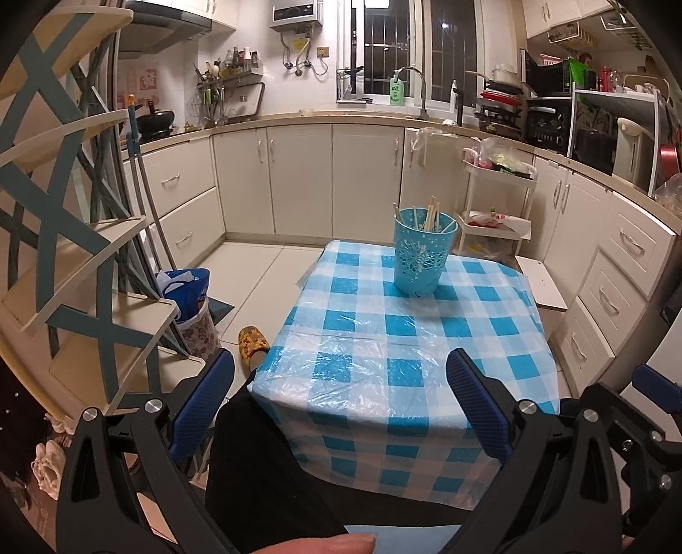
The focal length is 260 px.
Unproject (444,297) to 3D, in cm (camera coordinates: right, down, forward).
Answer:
(23.4, 4.5, 54.9)

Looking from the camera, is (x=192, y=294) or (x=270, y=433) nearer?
(x=270, y=433)

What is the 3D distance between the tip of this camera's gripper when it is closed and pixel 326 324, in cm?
35.3

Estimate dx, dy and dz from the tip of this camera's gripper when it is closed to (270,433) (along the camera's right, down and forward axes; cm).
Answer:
(-10.4, 20.3, 21.0)

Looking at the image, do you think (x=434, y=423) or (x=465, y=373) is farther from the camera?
(x=434, y=423)

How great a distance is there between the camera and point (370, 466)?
0.432 metres

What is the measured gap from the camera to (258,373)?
37.8cm

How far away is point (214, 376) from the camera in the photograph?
0.299ft

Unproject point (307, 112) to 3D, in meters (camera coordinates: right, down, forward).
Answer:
(-0.216, -1.134, 1.543)

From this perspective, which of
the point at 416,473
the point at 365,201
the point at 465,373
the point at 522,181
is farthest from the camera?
the point at 365,201

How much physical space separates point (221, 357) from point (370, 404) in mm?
295

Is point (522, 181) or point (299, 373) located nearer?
point (299, 373)

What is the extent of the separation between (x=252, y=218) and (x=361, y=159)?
780mm

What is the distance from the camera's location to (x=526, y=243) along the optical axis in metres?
1.182

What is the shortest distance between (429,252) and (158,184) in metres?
1.218

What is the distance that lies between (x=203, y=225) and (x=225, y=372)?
1552mm

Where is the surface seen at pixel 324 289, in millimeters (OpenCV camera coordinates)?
(-32, 26, 568)

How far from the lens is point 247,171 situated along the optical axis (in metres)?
1.410

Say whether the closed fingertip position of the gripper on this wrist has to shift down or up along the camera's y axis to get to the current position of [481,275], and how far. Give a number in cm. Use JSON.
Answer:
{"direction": "up", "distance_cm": 3.8}

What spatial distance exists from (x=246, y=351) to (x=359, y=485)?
1.873 ft

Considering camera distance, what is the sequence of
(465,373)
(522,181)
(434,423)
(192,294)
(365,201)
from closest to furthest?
(465,373) < (434,423) < (192,294) < (522,181) < (365,201)

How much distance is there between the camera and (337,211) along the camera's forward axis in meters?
1.474

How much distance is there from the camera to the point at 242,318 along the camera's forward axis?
1109 mm

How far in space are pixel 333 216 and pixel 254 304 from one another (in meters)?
0.677

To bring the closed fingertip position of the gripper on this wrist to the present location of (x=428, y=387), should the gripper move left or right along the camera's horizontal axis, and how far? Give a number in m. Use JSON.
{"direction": "right", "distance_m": 0.137}

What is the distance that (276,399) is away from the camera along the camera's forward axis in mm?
342

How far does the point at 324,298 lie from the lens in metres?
0.543
